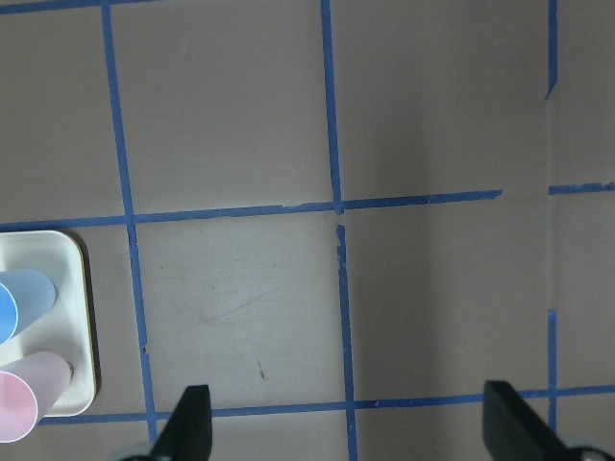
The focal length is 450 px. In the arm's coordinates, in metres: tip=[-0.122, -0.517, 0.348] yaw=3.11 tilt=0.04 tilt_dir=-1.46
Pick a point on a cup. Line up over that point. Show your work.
Cup: pixel (35, 379)
Going straight down, the gripper lands at: (325, 260)
Error right in the picture: about -0.305 m
Error up in the picture: about -0.110 m
Picture right, in the arm's axes = (cos(yaw), sin(yaw)) = (cos(3.11), sin(3.11)) = (-1.000, 0.032)
Picture up, in the arm's axes = (-sin(yaw), cos(yaw)) = (-0.032, -1.000)
Move = error right * picture right + error up * picture up = -0.305 * (-1.000, 0.032) + (-0.110) * (-0.032, -1.000) = (0.309, 0.100) m
Target = tip + move = (-0.122, -0.517) + (0.309, 0.100) = (0.187, -0.417) m
Distance to move = sqrt(0.309^2 + 0.100^2) = 0.325 m
Lined up to begin with (within 0.02 m)? 0.325 >= 0.02, so no
